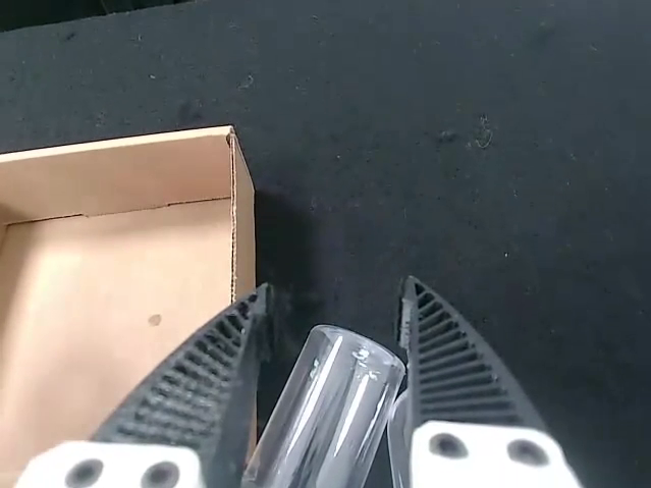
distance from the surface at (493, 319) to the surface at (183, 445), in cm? 16.5 cm
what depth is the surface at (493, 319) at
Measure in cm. 21.2 cm
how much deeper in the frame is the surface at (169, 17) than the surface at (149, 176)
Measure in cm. 11.4 cm
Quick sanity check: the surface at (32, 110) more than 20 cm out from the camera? Yes
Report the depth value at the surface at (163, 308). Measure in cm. 23.2 cm
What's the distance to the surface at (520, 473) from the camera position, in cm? 7.3 cm
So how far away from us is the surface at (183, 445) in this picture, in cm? 8.2 cm
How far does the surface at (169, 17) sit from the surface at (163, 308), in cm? 24.0 cm
